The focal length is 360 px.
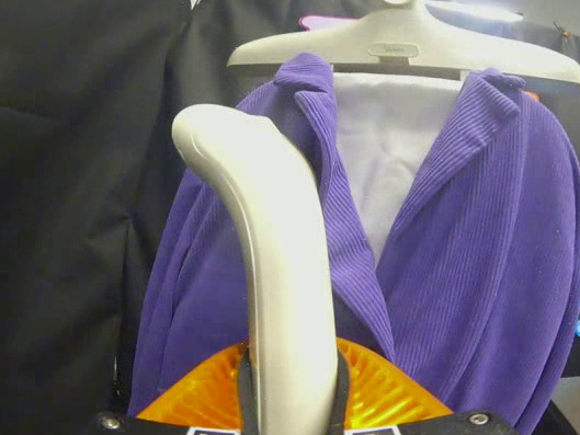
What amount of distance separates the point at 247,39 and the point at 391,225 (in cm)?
88.2

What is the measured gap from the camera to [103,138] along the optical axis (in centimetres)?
69.9

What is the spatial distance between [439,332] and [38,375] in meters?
0.753

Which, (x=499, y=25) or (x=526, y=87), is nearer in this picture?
(x=526, y=87)

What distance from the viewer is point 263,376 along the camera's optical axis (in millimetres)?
103

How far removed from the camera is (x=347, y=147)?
0.943 feet

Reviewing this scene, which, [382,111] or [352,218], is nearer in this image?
[352,218]

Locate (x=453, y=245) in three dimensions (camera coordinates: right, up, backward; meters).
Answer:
(0.113, -0.025, -0.232)

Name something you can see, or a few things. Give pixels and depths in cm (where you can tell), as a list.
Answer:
- white shirt [397, 147]: 27.5 cm
- pale hanger [401, 43]
- purple ribbed jacket [477, 255]: 22.6 cm

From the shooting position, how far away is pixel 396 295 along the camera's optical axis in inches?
9.42

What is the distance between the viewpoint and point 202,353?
10.99 inches

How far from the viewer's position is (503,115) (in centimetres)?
22.9

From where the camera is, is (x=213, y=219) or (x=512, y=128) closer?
(x=512, y=128)

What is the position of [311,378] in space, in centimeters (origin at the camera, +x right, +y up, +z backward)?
(0.7, -5.8, -10.1)

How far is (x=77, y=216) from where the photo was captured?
0.638 metres

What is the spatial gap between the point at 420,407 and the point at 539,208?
0.693ft

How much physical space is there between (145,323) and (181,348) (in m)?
0.062

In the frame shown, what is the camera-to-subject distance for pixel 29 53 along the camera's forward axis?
49.1cm
